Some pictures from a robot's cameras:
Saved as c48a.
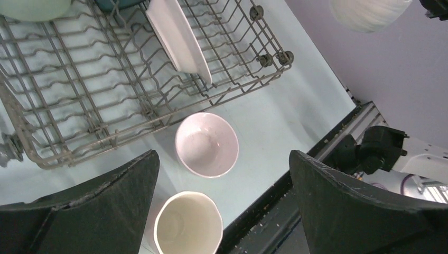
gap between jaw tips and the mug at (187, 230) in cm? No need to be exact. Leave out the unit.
23

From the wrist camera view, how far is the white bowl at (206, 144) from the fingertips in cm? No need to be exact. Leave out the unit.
27

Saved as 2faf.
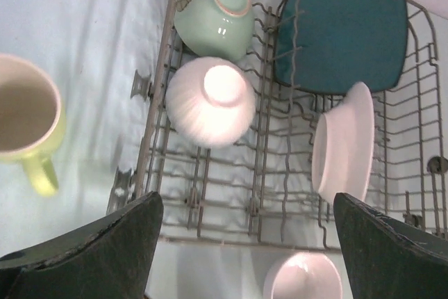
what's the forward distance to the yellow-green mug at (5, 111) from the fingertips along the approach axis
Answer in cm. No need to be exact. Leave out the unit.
14

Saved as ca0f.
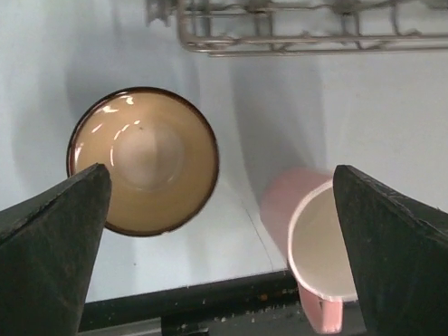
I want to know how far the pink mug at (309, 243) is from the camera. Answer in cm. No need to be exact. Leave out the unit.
32

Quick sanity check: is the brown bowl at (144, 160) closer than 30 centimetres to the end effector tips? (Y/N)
Y

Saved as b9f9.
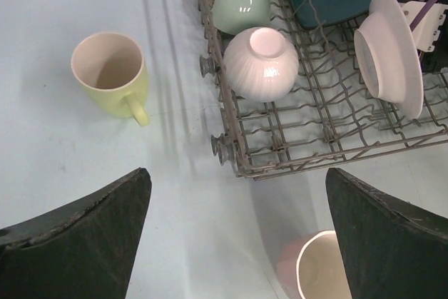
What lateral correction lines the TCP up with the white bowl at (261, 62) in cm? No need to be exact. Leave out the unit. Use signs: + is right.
+3

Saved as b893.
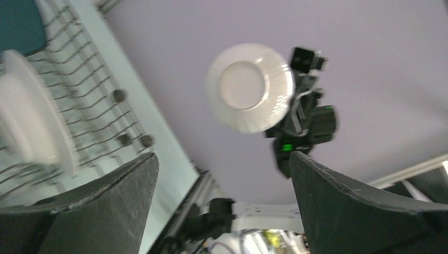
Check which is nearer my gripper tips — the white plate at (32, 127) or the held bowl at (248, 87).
held bowl

